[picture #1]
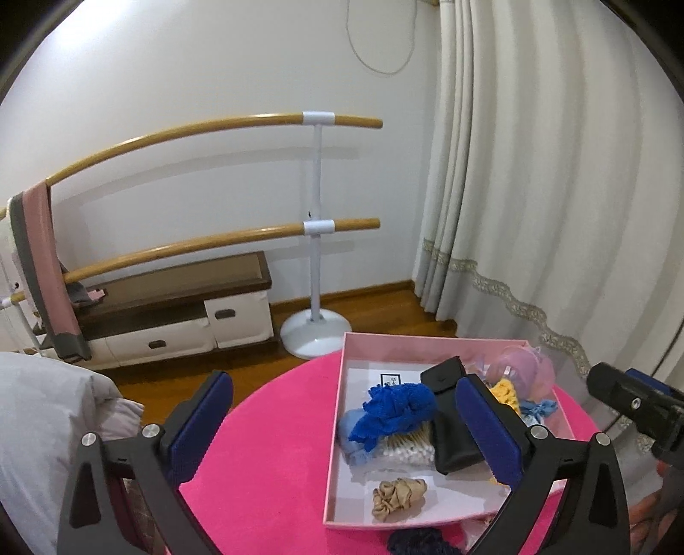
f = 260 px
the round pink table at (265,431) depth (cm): 26.0
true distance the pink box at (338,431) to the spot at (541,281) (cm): 107.6
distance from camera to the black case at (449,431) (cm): 22.0
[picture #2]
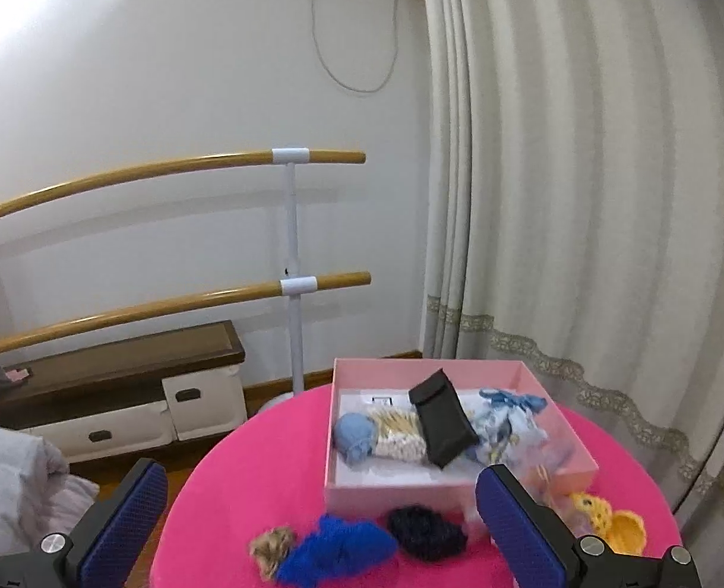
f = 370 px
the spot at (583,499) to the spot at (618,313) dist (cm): 88.5
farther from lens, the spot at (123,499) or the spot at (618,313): spot at (618,313)
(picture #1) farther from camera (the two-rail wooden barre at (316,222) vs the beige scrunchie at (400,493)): two-rail wooden barre
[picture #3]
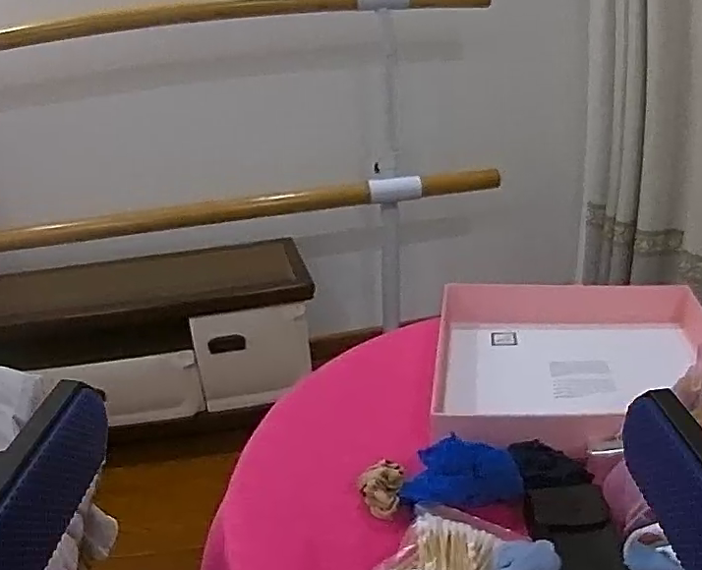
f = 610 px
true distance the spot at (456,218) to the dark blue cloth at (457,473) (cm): 164.4
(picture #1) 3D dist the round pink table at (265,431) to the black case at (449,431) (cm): 19.0
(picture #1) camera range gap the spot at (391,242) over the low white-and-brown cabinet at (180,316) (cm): 60.7
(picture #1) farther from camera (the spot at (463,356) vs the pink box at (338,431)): spot at (463,356)
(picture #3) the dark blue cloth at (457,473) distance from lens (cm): 48.9
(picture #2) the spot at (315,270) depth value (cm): 170.3
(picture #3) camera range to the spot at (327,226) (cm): 193.2
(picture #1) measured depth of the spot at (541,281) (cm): 90.2
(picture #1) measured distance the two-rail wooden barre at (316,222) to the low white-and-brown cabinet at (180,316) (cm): 72.3
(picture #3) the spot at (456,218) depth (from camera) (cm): 206.6
